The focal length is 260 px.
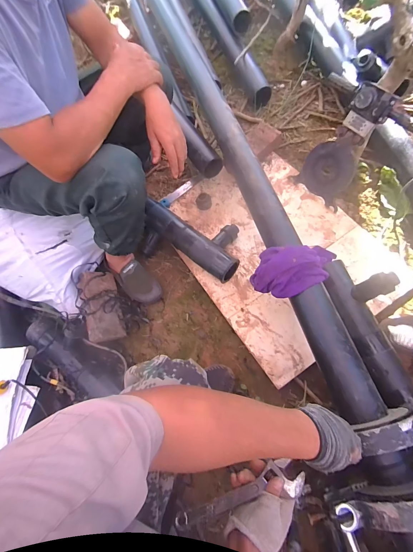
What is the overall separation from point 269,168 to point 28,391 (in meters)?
1.10

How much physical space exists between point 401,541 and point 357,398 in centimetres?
23.4

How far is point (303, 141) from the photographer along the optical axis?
1035 mm

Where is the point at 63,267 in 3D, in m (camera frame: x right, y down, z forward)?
(-0.457, -0.027, 0.841)

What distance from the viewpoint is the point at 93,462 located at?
0.21 m

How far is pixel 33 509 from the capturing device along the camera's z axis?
6.57 inches

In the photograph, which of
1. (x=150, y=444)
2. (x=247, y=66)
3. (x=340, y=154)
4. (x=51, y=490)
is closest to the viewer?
(x=51, y=490)

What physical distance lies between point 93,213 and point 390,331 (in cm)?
85.3

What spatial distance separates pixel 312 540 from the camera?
68.4cm

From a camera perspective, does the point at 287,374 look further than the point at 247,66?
No

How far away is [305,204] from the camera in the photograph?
3.040 feet

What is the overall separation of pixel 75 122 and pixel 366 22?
144.3cm

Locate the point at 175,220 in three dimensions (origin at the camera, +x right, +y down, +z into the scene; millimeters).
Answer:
(-106, -191, 910)

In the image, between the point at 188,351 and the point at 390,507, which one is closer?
the point at 390,507

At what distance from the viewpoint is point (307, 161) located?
0.90 meters

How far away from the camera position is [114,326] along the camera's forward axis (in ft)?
2.86

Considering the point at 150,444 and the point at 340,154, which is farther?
the point at 340,154

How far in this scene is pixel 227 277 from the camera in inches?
32.76

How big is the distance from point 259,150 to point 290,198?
23.7 centimetres

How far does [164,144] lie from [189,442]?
62.0cm

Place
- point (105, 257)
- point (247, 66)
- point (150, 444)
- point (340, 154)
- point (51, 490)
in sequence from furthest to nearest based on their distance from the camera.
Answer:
point (247, 66)
point (105, 257)
point (340, 154)
point (150, 444)
point (51, 490)

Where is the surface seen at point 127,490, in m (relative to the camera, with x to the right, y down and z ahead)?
(-0.066, 0.177, 0.217)

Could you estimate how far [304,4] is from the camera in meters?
1.04
